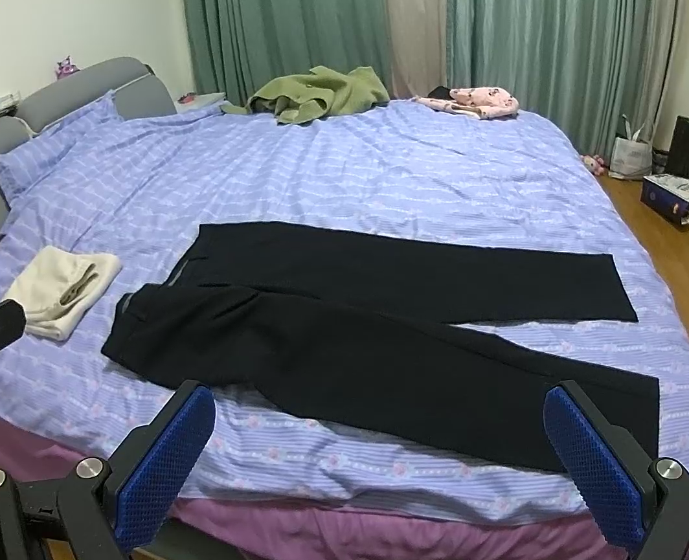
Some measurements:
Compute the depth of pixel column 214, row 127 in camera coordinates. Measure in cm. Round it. Roughly 154 cm from the viewpoint.
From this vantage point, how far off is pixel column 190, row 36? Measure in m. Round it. About 2.25 m from the camera.
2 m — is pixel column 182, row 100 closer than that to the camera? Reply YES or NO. NO
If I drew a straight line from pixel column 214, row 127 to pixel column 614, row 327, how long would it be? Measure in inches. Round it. I'd say 62 in.
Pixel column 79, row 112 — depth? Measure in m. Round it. The depth is 1.28 m.
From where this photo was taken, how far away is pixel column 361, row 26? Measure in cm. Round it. Somewhere near 207 cm.
